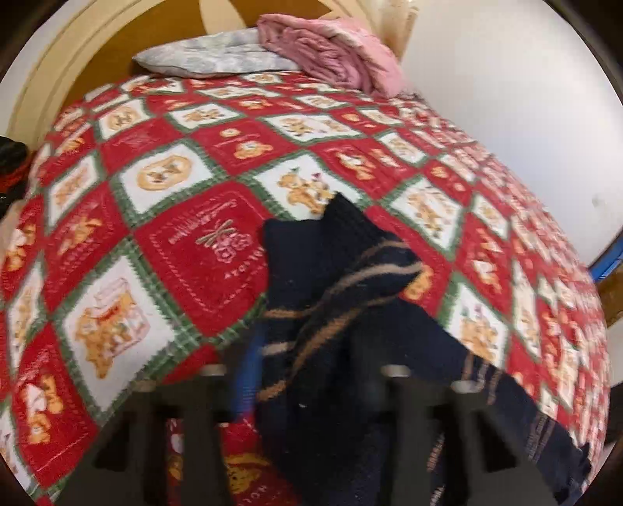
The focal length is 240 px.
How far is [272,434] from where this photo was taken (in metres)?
0.099

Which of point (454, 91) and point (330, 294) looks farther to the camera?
point (454, 91)

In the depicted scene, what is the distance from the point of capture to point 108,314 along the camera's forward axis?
0.109 m

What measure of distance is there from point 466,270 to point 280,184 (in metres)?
0.205

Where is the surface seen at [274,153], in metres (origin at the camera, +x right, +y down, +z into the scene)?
(-0.032, -0.118, 0.230)

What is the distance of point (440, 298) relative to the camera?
17.4cm

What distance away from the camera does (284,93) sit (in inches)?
15.21

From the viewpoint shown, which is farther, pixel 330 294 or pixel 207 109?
pixel 207 109

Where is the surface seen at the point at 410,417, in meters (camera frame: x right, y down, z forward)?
(0.032, 0.046, 0.056)

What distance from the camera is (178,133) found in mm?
220

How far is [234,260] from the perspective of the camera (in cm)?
14.9

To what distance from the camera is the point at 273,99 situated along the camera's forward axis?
1.129 feet

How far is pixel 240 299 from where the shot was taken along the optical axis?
13.6cm

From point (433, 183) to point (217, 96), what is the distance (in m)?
0.379

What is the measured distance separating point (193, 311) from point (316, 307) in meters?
0.070

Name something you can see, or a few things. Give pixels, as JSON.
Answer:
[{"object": "folded pink quilt", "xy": [331, 51]}, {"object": "grey pillow", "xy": [218, 58]}]

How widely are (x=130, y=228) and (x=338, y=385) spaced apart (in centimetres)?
17.4

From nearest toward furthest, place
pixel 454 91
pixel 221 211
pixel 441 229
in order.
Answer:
1. pixel 221 211
2. pixel 441 229
3. pixel 454 91
